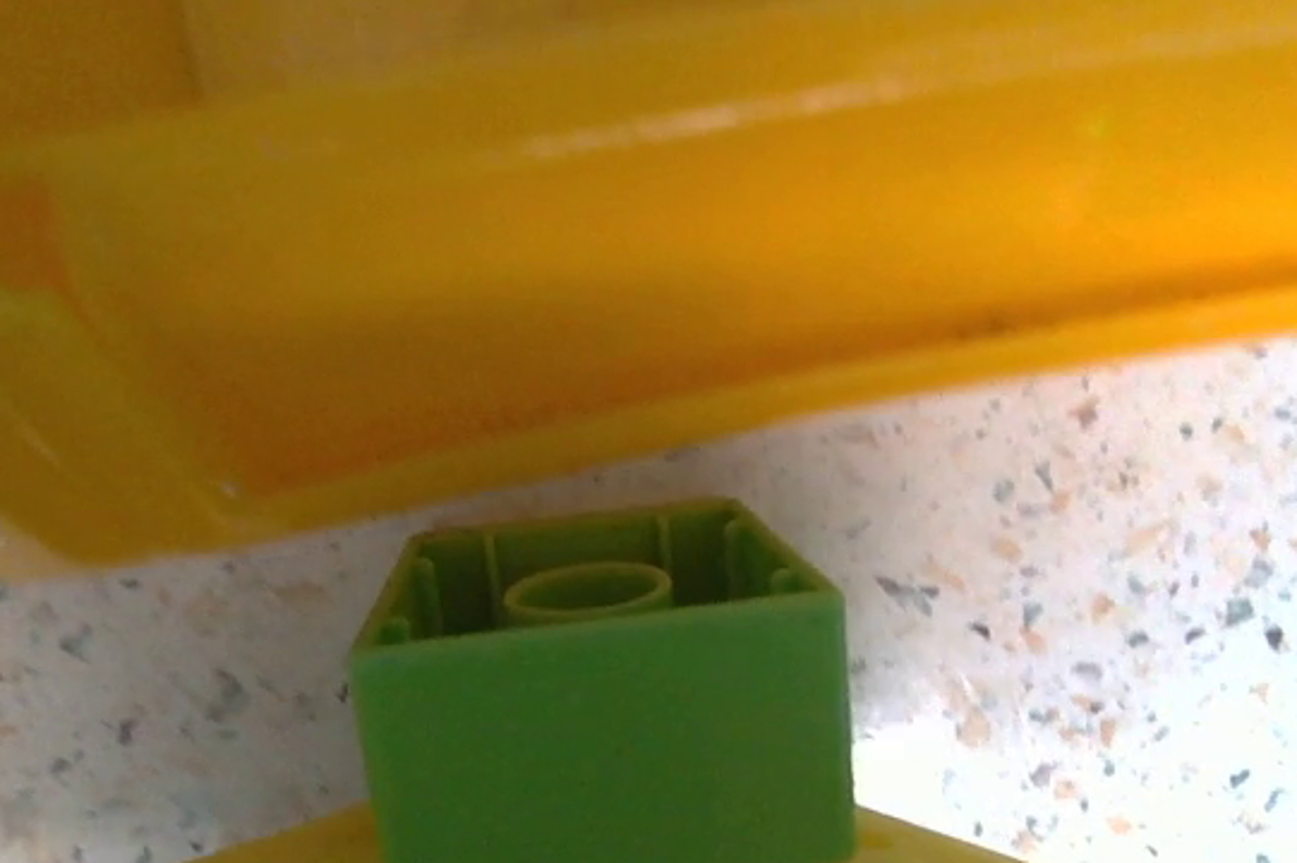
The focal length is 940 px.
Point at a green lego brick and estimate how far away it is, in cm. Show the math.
Position in the image: (600, 701)
Endpoints: (365, 752), (848, 694)
Span in the image = √((848 − 365)² + (752 − 694)²) = 486 px
Real span ≈ 3.3 cm
Depth = focal length × real span / span in the image = 940 × 3.3 / 486 = 6.4 cm
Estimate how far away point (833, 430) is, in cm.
8.9
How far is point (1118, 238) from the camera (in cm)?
8.6
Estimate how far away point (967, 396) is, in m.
0.09
